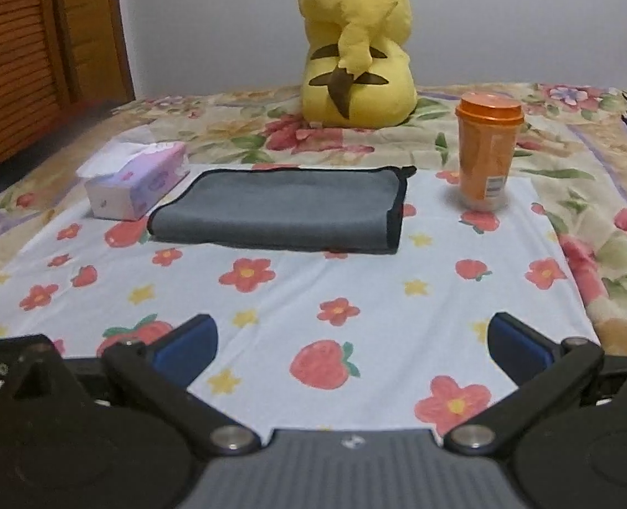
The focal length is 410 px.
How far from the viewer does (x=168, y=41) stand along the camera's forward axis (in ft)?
5.82

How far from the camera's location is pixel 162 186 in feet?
1.89

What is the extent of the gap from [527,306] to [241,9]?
181.4 centimetres

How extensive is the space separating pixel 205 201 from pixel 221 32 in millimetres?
1555

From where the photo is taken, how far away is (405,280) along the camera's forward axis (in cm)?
38.4

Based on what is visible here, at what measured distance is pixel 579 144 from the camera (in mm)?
661

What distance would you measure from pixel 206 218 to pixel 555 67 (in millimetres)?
1711

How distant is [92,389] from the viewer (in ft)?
0.28

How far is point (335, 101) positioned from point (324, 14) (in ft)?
0.57

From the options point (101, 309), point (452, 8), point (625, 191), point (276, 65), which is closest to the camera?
point (101, 309)

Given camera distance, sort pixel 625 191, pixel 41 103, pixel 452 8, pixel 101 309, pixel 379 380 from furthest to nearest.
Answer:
pixel 452 8 → pixel 41 103 → pixel 625 191 → pixel 101 309 → pixel 379 380

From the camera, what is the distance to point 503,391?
266 mm

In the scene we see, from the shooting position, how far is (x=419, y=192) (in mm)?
524

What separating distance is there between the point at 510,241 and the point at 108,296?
0.44 meters

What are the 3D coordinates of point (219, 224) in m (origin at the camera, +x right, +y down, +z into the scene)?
(-0.108, -0.033, 0.461)

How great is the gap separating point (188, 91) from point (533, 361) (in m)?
2.13

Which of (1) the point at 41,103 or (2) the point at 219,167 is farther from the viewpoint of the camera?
(1) the point at 41,103

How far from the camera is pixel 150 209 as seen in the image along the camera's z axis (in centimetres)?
55.7

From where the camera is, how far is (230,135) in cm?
84.9

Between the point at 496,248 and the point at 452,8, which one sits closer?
the point at 496,248

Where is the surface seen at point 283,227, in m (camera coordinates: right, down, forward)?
(-0.032, -0.030, 0.444)

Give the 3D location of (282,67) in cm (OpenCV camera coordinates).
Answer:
(-15.6, -85.6, 174.7)
